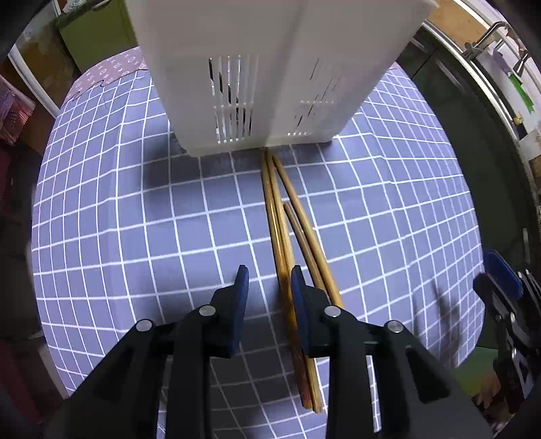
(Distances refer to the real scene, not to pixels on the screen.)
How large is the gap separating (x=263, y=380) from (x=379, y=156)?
0.234 m

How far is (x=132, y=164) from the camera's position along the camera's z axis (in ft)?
0.499

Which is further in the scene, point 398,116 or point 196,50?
point 398,116

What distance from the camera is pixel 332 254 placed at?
159mm

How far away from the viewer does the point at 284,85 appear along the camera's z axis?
9.8cm

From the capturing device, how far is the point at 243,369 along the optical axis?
0.426 feet

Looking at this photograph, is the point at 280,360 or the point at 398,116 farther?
the point at 398,116

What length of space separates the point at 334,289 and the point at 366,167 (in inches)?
4.63

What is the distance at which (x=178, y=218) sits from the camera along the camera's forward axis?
0.148 meters

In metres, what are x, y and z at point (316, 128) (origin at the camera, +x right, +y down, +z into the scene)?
(0.038, -0.074, 0.152)

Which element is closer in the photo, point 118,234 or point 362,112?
point 118,234

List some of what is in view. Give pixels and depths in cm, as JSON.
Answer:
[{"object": "chopsticks", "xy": [280, 216], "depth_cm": 15.5}, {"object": "white holder", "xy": [270, 68], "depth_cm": 8.4}]

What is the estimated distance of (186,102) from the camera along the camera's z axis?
0.312ft

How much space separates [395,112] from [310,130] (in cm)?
16.5

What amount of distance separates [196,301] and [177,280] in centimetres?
2.1

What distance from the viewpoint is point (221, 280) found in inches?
5.65

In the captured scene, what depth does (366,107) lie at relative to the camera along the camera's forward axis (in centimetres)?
20.4

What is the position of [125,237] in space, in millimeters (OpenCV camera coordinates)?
(-115, 13, 139)
